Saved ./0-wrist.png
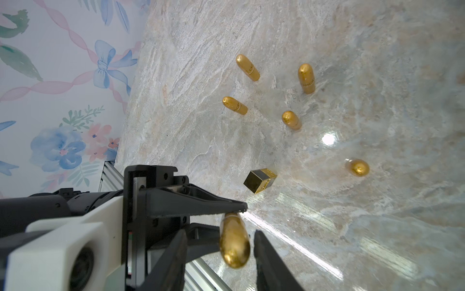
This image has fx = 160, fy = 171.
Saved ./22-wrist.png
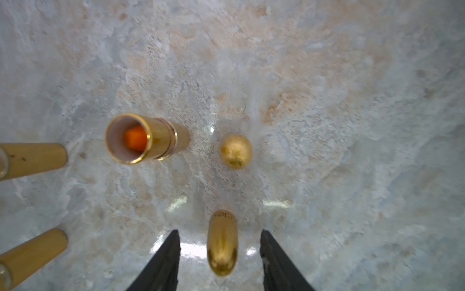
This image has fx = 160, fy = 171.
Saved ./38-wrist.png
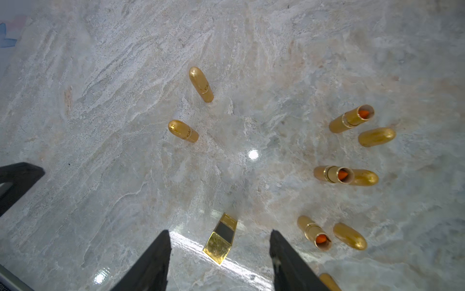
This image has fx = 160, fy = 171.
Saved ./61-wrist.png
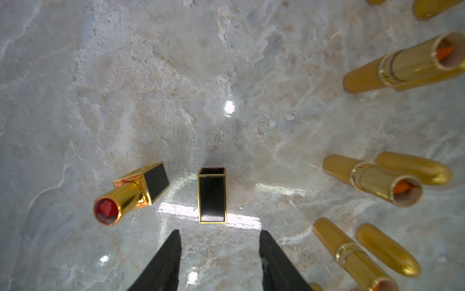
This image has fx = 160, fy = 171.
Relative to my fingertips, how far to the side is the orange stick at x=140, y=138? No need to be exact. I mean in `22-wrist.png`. It's 3 cm left.
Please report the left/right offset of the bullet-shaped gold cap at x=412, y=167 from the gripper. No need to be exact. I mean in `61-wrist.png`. It's 14 cm right.
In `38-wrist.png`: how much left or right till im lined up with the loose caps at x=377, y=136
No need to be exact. 18 cm right, approximately.
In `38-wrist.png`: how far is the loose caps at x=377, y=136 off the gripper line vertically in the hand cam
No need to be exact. 1 cm up in the wrist view.
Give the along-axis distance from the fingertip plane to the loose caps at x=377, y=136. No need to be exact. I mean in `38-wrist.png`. Around 11 cm to go.
